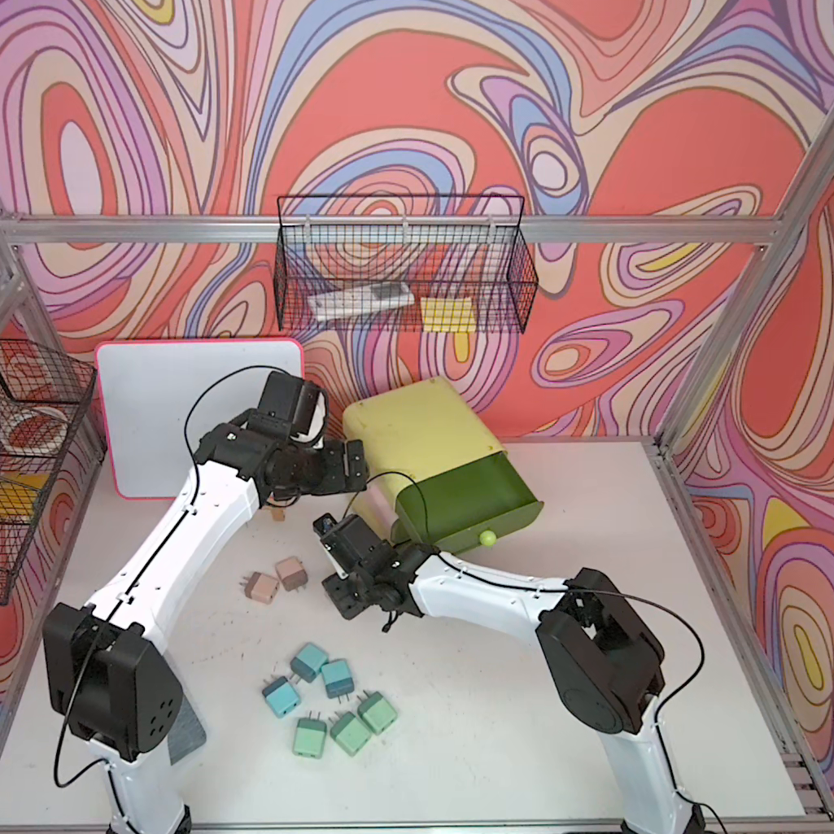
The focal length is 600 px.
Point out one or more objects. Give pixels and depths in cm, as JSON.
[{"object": "teal plug", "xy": [279, 692], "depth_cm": 87.6}, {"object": "grey box in back basket", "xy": [378, 295], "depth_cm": 89.9}, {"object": "yellow block in back basket", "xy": [461, 310], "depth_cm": 91.9}]
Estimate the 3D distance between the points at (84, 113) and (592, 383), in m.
0.951
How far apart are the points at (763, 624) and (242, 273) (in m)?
1.037
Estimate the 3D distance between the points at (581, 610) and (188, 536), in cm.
37.9
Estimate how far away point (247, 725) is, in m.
0.869
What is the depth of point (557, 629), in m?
0.527
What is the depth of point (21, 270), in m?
0.941
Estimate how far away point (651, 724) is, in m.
0.570
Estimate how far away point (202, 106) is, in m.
0.807
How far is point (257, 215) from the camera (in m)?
0.914
